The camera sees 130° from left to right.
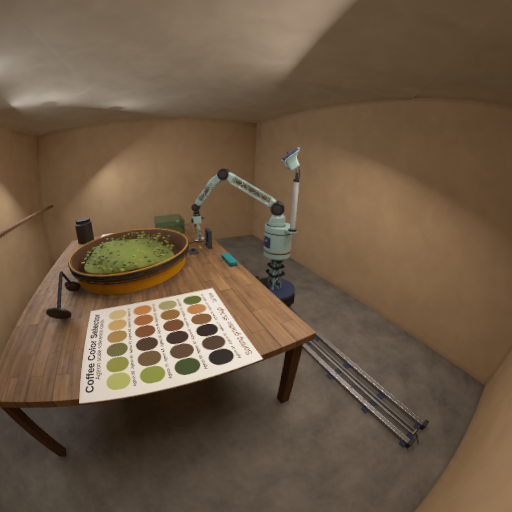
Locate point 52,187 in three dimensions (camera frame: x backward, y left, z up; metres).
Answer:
(-2.840, 3.789, 1.276)

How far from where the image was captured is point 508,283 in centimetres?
106.6

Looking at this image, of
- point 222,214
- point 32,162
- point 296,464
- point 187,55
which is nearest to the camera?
point 296,464

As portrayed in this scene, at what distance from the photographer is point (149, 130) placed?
3.426 m

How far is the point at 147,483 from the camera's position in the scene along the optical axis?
0.749 meters

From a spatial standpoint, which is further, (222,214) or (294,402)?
(222,214)

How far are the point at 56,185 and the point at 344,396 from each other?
5.244 metres

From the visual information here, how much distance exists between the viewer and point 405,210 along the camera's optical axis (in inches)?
79.90

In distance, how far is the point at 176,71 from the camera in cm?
155.7

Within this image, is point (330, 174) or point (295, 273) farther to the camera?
point (295, 273)

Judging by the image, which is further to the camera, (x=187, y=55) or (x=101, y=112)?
(x=101, y=112)

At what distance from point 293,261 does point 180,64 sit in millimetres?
3400

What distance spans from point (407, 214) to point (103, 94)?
3701 mm

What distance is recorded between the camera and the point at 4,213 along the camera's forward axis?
1626 mm

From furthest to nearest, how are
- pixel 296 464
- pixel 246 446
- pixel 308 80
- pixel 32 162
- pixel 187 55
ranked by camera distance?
pixel 32 162
pixel 308 80
pixel 187 55
pixel 246 446
pixel 296 464

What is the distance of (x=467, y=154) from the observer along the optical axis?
4.117 feet

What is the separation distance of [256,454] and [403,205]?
103.21 inches

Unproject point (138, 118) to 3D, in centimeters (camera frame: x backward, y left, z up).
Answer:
(-319.1, 214.7, 251.2)

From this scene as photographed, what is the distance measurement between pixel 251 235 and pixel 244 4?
469.1 cm

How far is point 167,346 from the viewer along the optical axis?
1.008 metres

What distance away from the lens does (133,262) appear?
148.9 centimetres

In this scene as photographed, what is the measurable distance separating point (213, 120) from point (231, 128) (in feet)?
1.398

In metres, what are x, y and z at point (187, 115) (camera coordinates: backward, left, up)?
(-3.466, 1.264, 2.592)
